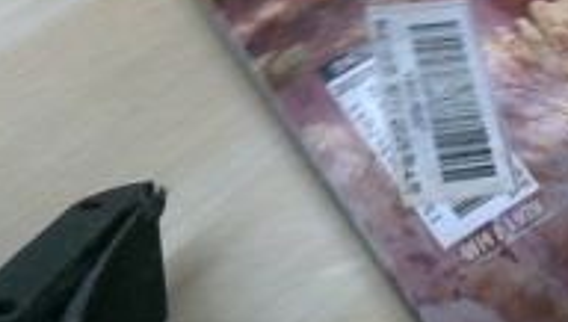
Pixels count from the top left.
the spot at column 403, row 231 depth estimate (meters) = 0.107
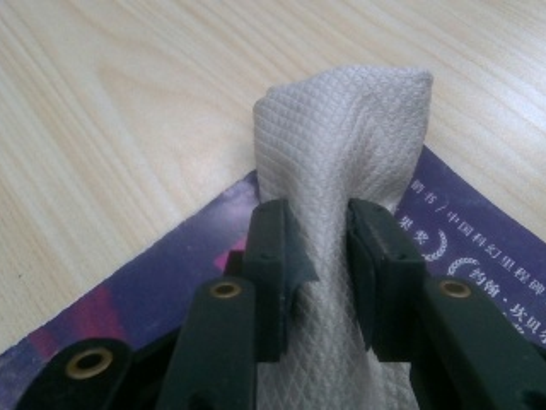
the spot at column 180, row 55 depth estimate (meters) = 0.163
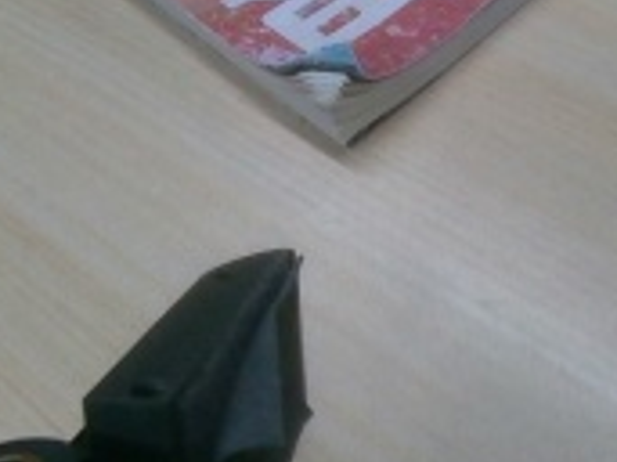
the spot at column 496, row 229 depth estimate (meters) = 0.136
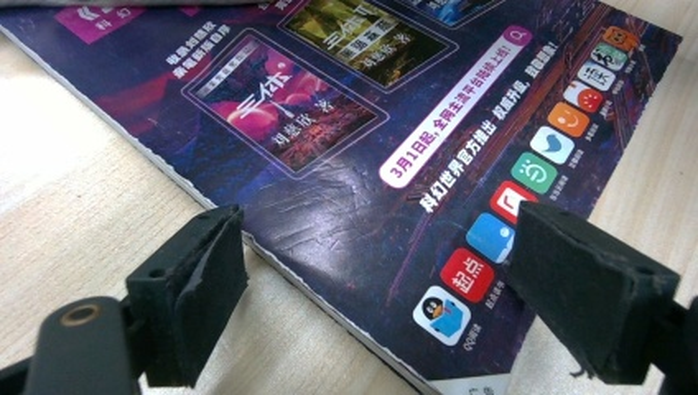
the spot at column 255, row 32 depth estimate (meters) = 0.142
